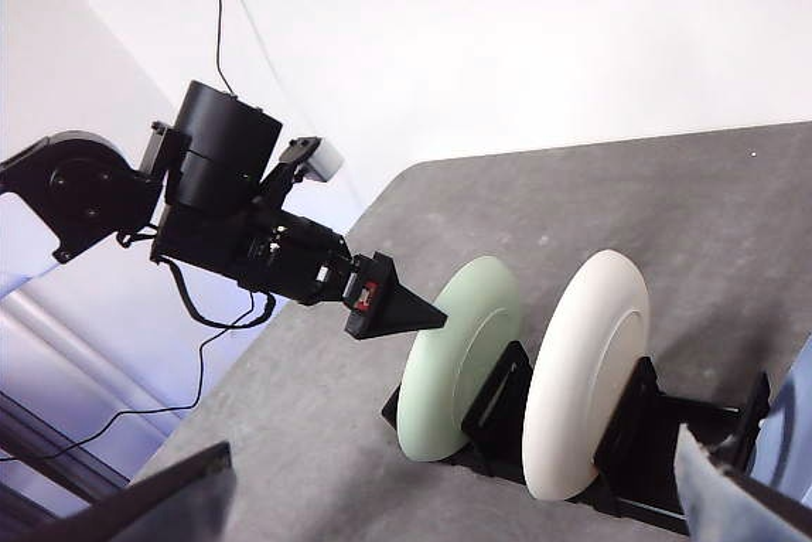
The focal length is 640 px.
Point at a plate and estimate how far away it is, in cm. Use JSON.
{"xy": [594, 343], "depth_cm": 39.7}
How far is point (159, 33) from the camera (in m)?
1.256
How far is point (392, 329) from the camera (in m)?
0.460
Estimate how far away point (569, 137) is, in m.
0.958
